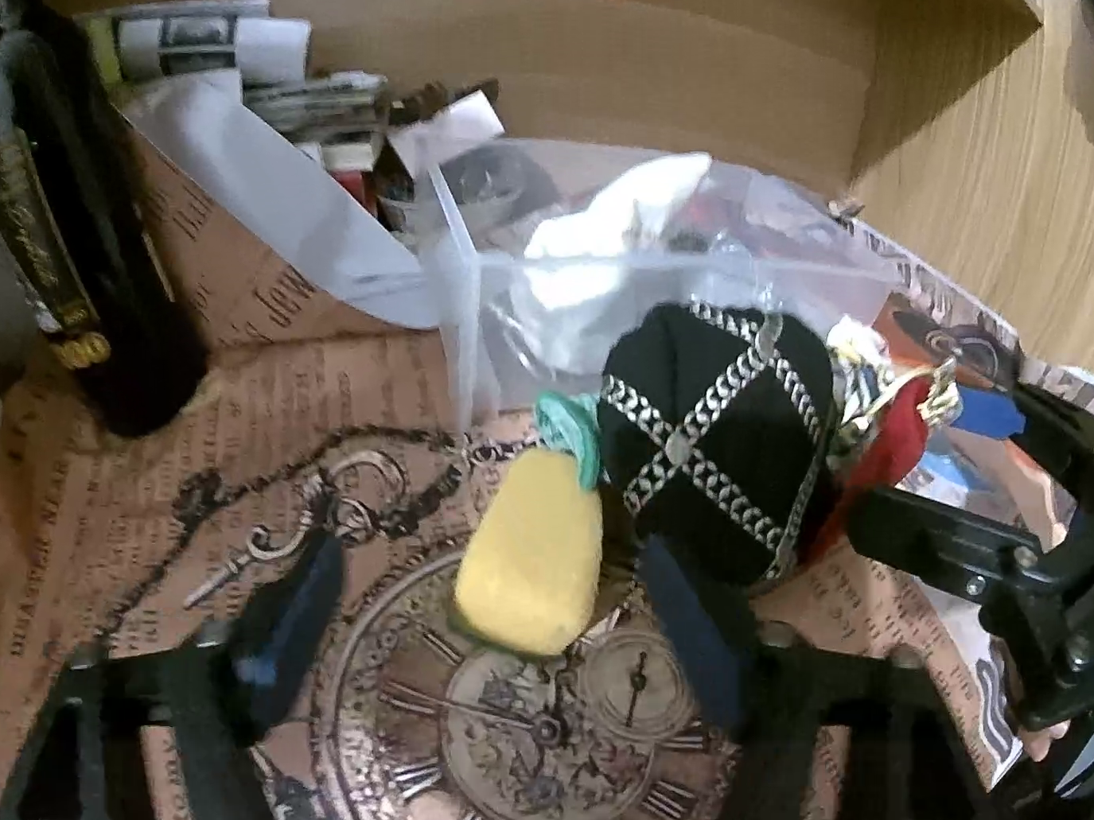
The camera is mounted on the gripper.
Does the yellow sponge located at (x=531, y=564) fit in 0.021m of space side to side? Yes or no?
No.
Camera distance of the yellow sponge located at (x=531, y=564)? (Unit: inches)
I'd estimate 4.8in.
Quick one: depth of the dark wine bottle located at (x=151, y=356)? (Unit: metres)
It's roughly 0.190m from the lens.
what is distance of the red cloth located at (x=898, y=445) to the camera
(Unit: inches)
It's 3.8in away.
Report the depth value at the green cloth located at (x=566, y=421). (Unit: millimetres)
The camera is 151mm from the green cloth located at (x=566, y=421).
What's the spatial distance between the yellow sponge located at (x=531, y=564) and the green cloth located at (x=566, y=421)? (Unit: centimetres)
Just about 4.9cm.
